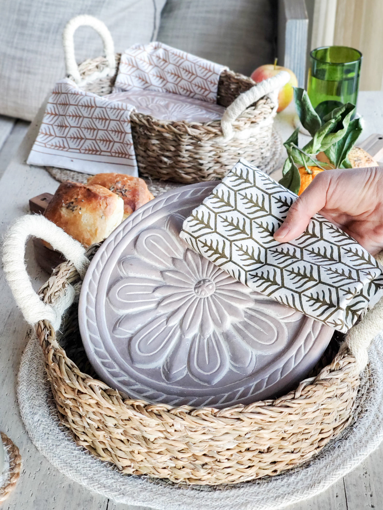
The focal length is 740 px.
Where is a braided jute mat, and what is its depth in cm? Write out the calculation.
Location: (169, 184)
Opposite edges: (56, 180), (279, 157)
Apparent span = sqrt((279 - 56)**2 + (180 - 157)**2) = 224 px
True span ~ 29.8 cm
Depth = focal length * true span / apparent span = 740 * 29.8 / 224 = 98.4 cm
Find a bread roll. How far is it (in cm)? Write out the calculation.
Location: (86, 211)
Opposite edges: (49, 203), (121, 219)
Apparent span = sqrt((121 - 49)**2 + (219 - 203)**2) = 74 px
True span ~ 8.0 cm
Depth = focal length * true span / apparent span = 740 * 8.0 / 74 = 80.0 cm
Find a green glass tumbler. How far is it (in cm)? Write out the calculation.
Location: (333, 77)
Opposite edges: (321, 118), (342, 46)
Apparent span = sqrt((342 - 321)**2 + (118 - 46)**2) = 75 px
True span ~ 10.2 cm
Depth = focal length * true span / apparent span = 740 * 10.2 / 75 = 100.6 cm
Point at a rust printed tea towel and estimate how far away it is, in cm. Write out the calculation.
Location: (108, 119)
Opposite edges: (28, 163), (203, 59)
Apparent span = sqrt((203 - 28)**2 + (163 - 59)**2) = 204 px
True span ~ 27.6 cm
Depth = focal length * true span / apparent span = 740 * 27.6 / 204 = 100.1 cm
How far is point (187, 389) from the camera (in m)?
0.652
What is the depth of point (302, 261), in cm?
66.5
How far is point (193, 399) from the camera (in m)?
0.646
